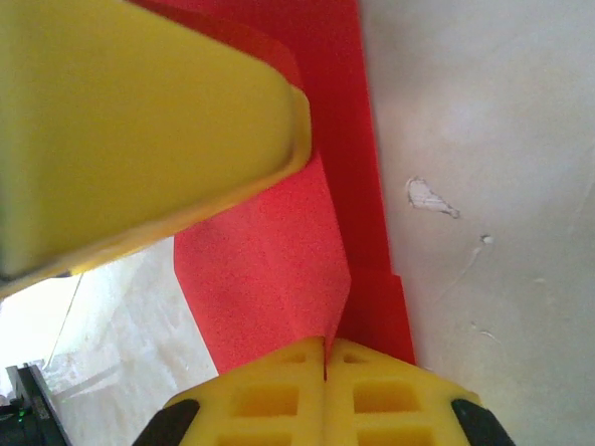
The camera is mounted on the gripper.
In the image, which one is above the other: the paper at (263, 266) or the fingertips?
The paper at (263, 266).
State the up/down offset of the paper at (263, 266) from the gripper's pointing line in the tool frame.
Up by 0.7 centimeters.
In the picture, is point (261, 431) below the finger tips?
Yes.
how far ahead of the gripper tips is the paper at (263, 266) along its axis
2.9 centimeters.
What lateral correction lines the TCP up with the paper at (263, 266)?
Left by 1.7 centimeters.
